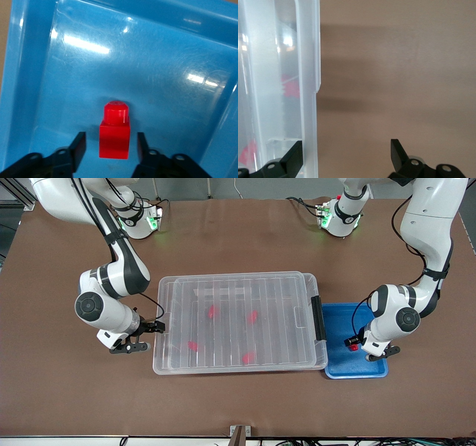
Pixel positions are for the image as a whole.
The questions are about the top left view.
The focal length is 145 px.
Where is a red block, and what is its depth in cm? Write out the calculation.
Position in the image: (114, 132)
Opposite edges: (99, 128), (130, 130)
Size in the image = √((130 - 99)² + (130 - 128)²) = 31 px
Physical size ≈ 3.1 cm
Depth = focal length × physical size / size in the image = 145 × 3.1 / 31 = 14.5 cm
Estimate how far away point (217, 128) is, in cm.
17.0
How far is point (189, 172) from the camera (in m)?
0.090
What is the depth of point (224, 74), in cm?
15.8
